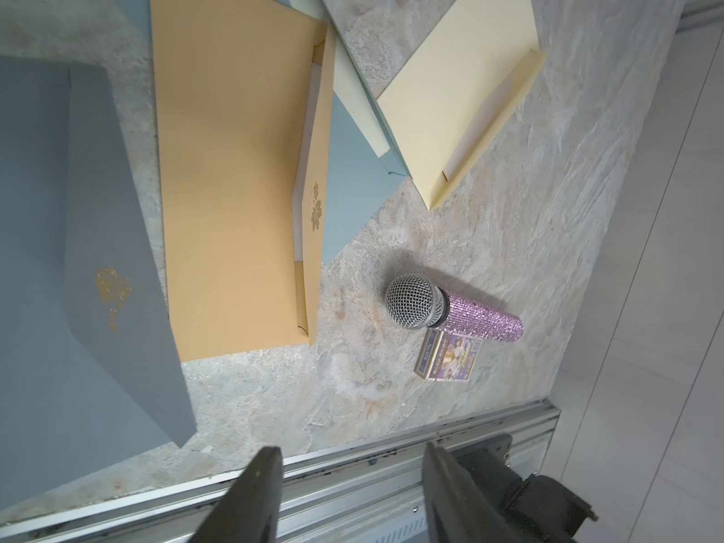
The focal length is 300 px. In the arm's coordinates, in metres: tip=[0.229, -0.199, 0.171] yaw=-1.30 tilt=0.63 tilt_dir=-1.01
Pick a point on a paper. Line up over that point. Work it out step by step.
Paper: pixel (235, 51)
Spot straight below the gripper: (229, 304)
Error right in the picture ~ 0.021 m
Error up in the picture ~ 0.150 m
Picture right, in the arm's axes = (cos(yaw), sin(yaw)) = (cos(-1.30), sin(-1.30)) = (0.267, -0.964)
Picture up, in the arm's axes = (-sin(yaw), cos(yaw)) = (0.964, 0.267)
Move = error right * picture right + error up * picture up = 0.021 * (0.267, -0.964) + 0.150 * (0.964, 0.267) = (0.150, 0.020) m
Goal = tip + move = (0.229, -0.199) + (0.150, 0.020) = (0.379, -0.179) m
Distance to move = sqrt(0.150**2 + 0.020**2) = 0.151 m
Lined up to begin with (within 0.02 m)? 0.151 >= 0.02, so no
